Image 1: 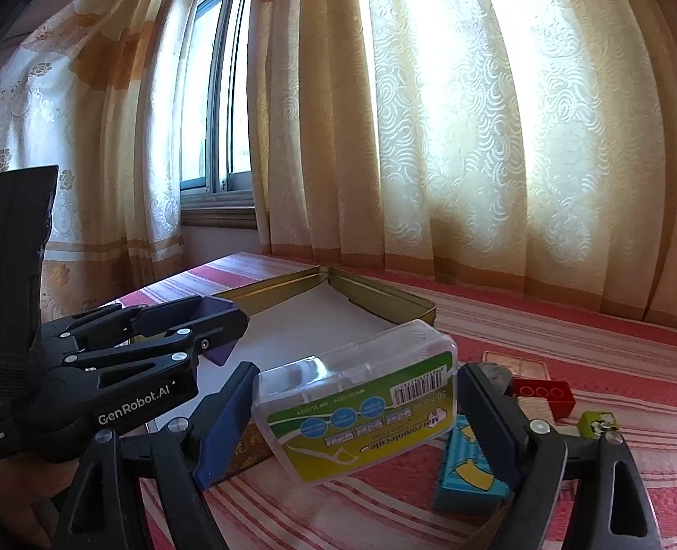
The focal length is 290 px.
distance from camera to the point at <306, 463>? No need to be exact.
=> It's roughly 9 cm from the lens.
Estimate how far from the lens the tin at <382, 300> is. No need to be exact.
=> Roughly 35 cm.
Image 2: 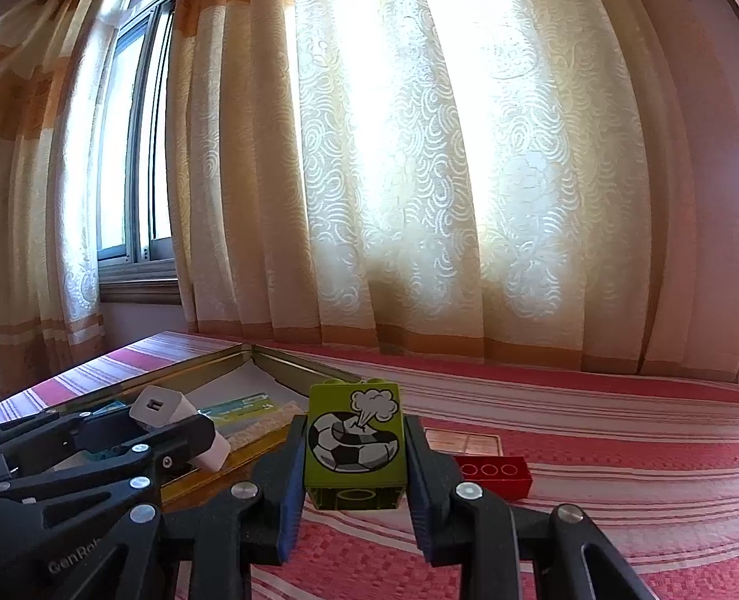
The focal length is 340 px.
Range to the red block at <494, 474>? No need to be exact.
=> Roughly 21 cm from the viewpoint.
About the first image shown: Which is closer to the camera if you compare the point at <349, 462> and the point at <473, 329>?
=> Looks like the point at <349, 462>.
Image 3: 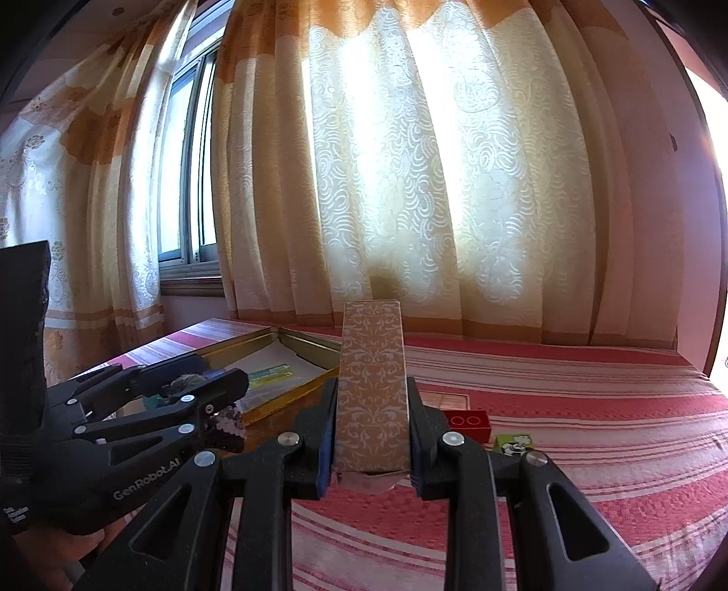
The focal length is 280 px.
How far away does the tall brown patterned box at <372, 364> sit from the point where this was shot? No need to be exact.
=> Its depth is about 10 cm.
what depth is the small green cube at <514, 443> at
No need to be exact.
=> Approximately 18 cm.
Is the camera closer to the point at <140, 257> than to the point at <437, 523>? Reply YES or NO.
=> NO
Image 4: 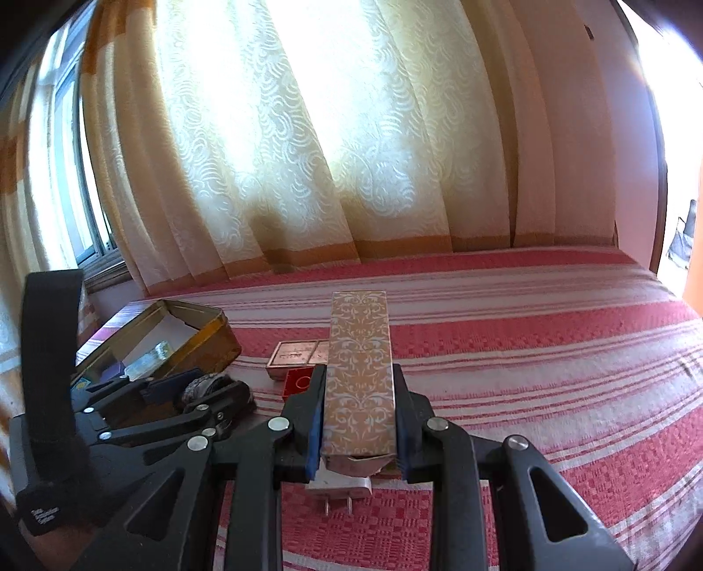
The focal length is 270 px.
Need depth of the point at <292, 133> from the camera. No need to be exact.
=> Depth: 32 cm.
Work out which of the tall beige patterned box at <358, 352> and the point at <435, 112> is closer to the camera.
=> The tall beige patterned box at <358, 352> is closest.
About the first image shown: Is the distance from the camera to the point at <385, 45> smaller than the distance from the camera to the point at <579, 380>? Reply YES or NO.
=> NO
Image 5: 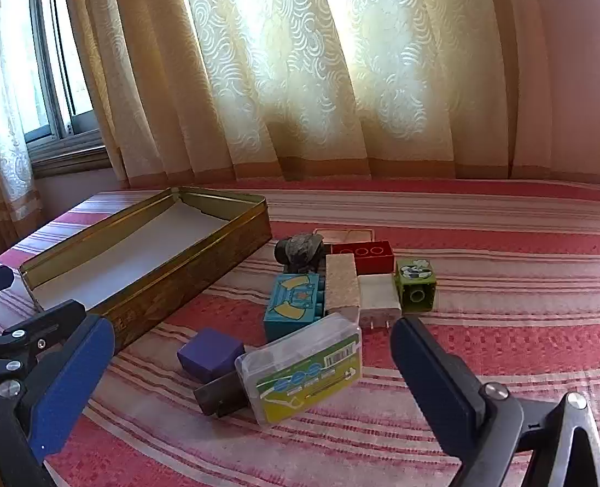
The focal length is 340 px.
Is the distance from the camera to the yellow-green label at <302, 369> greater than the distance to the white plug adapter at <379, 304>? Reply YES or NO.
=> NO
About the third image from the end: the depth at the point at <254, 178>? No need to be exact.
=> That's 52 cm.
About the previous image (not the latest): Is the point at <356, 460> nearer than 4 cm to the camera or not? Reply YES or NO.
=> NO
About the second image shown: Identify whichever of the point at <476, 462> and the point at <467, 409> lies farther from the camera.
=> Looks like the point at <467, 409>.
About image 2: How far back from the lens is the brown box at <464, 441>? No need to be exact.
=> I'd estimate 27 cm.
